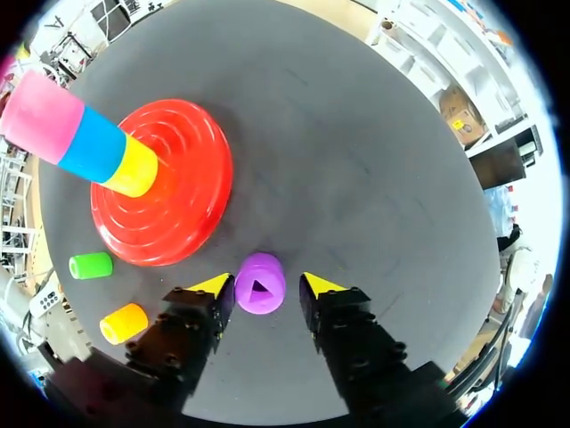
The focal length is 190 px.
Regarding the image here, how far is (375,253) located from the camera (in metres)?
0.161

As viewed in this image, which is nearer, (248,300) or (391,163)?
(248,300)

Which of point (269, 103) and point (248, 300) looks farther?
point (269, 103)

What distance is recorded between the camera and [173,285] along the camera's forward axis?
0.150 meters

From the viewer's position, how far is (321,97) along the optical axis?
0.586ft

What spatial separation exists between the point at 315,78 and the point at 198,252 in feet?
0.748

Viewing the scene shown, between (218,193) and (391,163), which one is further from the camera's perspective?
(391,163)

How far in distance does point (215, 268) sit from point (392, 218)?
0.178 meters

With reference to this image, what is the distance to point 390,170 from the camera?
0.563 ft

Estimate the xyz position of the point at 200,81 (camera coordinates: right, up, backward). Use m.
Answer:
(-0.088, 0.153, -0.177)

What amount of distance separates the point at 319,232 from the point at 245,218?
0.215 feet

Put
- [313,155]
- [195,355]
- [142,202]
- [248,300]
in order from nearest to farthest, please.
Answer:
[195,355]
[248,300]
[142,202]
[313,155]

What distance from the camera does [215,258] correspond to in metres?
0.155

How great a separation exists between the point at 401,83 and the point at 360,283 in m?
0.291

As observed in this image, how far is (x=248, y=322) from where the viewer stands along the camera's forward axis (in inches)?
5.89

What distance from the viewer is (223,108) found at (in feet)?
0.568

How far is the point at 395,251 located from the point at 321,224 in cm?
8.9

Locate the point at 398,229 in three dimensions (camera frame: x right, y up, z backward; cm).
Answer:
(13.0, -2.2, -16.4)

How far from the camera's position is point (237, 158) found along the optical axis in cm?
16.7

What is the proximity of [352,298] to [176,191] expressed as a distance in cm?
14.1

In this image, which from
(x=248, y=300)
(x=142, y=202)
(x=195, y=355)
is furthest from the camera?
(x=142, y=202)

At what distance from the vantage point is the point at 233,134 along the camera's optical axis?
0.557ft

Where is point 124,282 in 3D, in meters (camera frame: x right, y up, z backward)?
(-0.166, -0.082, -0.148)
